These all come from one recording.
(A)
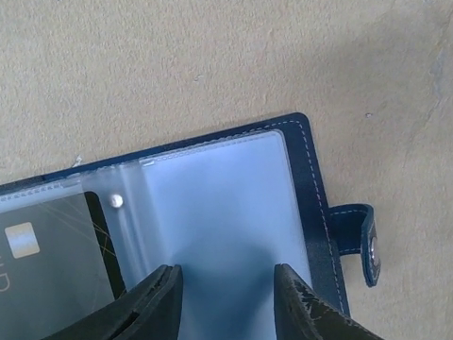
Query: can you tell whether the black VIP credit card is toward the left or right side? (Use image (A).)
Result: Left
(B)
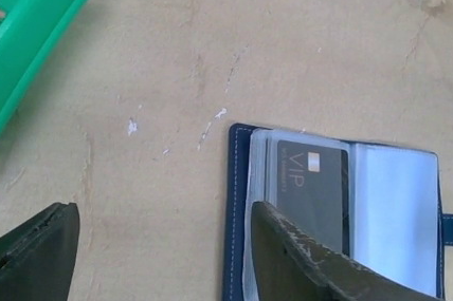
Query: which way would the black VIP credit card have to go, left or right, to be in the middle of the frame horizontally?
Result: Left
